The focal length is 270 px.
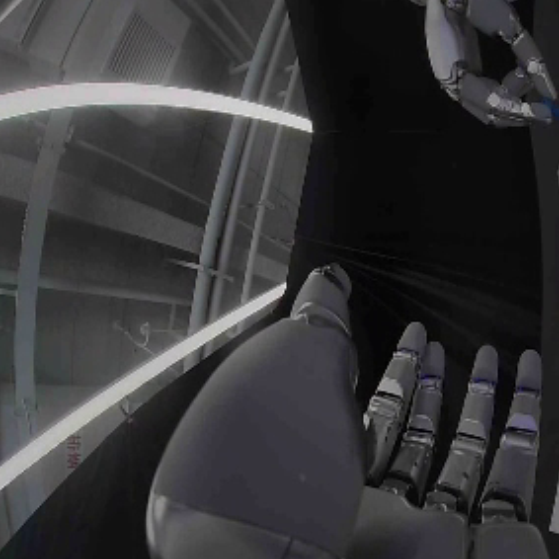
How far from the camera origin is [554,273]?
0.713ft

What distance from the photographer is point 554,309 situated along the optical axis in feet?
0.674

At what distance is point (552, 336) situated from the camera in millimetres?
202

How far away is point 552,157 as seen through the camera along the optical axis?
0.815ft
